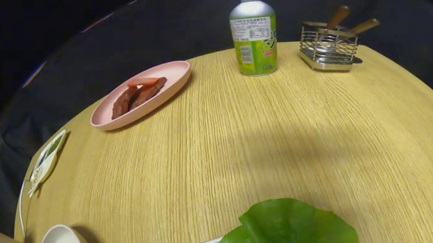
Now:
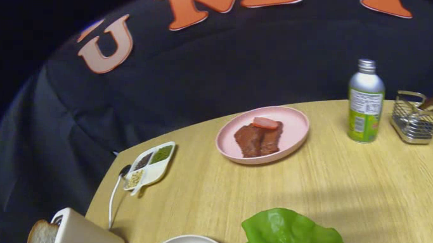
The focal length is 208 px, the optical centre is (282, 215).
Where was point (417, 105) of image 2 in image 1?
[325, 28]
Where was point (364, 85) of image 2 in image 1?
[245, 12]
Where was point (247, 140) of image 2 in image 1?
[118, 103]
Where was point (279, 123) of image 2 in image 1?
[160, 79]
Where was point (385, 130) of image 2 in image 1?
[289, 62]
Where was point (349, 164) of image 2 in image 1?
[232, 100]
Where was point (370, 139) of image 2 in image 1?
[267, 71]
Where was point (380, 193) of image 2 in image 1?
[272, 127]
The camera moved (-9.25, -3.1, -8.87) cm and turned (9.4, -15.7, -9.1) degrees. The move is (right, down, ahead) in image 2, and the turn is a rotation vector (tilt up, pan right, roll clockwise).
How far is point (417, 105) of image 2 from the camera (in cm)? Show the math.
In image 1: (325, 28)
Lens distortion: too large to triangulate
Estimated depth: about 26.5 cm
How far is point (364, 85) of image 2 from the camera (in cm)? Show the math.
In image 1: (245, 12)
Lens distortion: too large to triangulate
Estimated depth: about 24.7 cm
